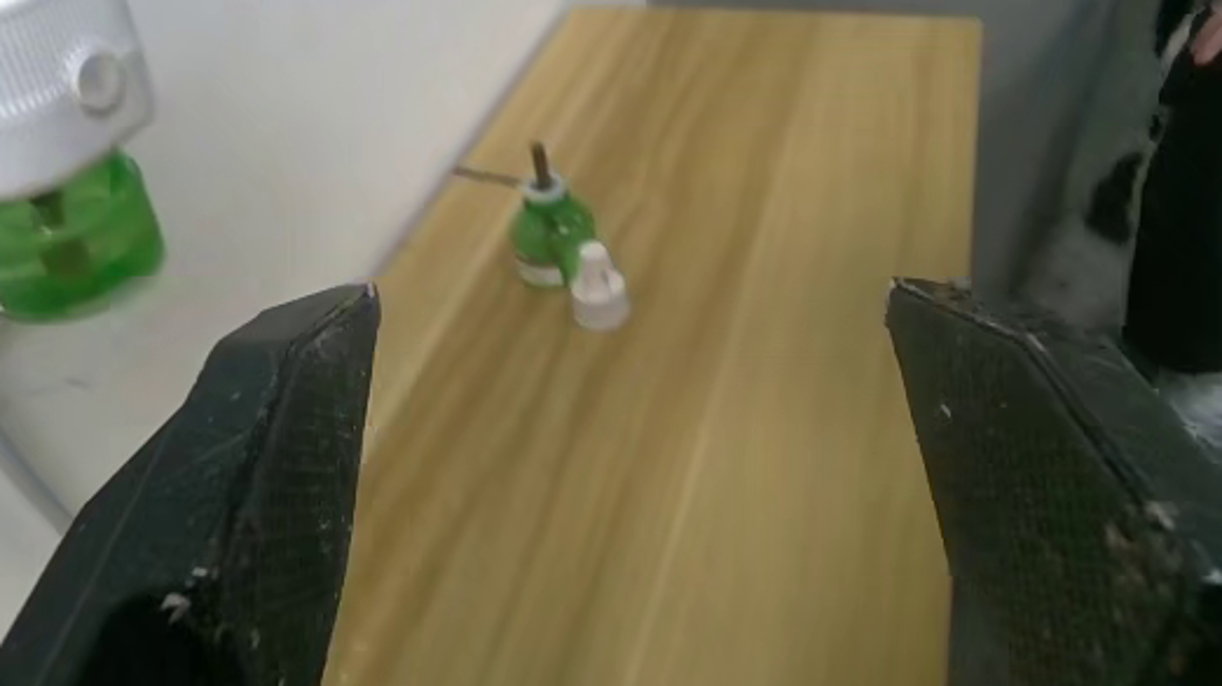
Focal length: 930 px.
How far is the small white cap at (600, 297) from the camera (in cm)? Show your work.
True span ~ 4.2 cm
Edges: (600, 244), (600, 328)
Span in the image = 328 - 244 = 84 px
Distance = focal length * true span / span in the image = 930 * 4.2 / 84 = 46.5 cm
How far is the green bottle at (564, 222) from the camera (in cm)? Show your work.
True span ~ 4.2 cm
Edges: (520, 210), (596, 231)
Span in the image = sqrt((596 - 520)**2 + (231 - 210)**2) = 79 px
Distance = focal length * true span / span in the image = 930 * 4.2 / 79 = 49.4 cm
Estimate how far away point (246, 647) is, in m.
0.06
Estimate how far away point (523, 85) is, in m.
0.65
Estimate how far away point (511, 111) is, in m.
0.63
